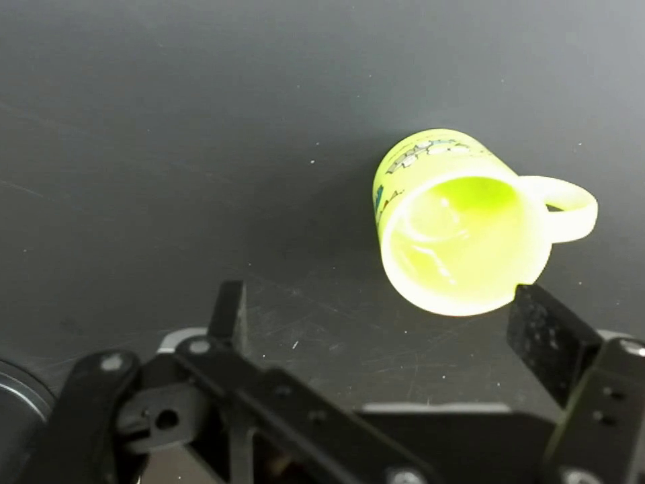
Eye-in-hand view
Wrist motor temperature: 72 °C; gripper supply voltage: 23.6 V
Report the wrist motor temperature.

The wrist motor temperature is 72 °C.

Which has the lower depth value, the spot at pixel (55, 177) or the mug at (433, 169)?

mug at (433, 169)

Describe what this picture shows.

A bright yellow-green mug with a printed design is on a dark surface, with the black jaws of a gripper in the foreground.

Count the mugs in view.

One mug.

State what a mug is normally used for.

It is normally used for holding and drinking beverages.

